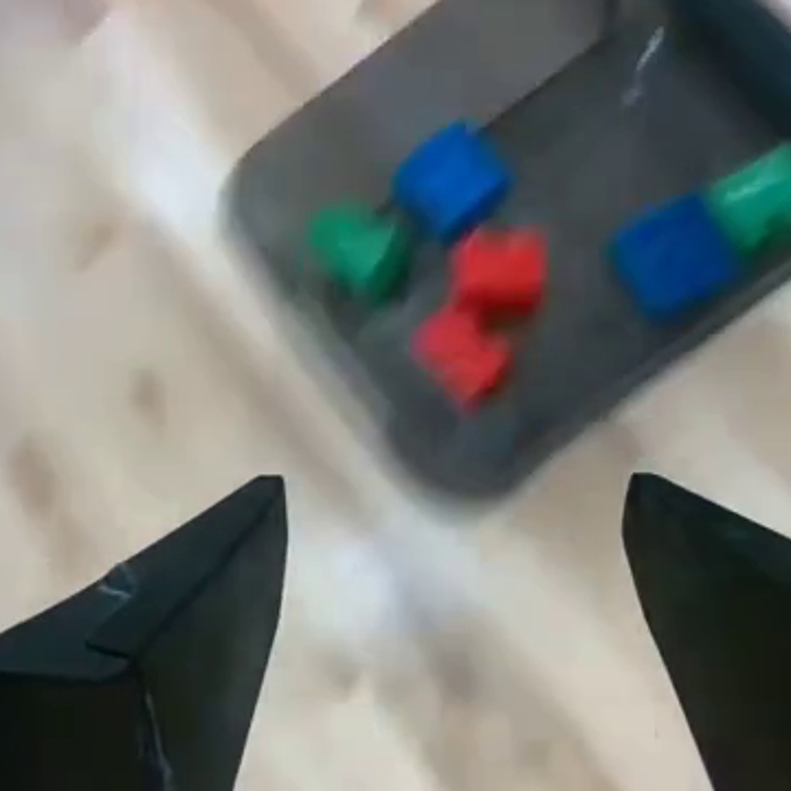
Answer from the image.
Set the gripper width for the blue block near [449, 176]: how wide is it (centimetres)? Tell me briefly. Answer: The span of the blue block near [449, 176] from edge to edge is 3.9 cm.
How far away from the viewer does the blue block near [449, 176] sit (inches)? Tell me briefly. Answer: Looking through the camera, the blue block near [449, 176] is about 11.1 in away.
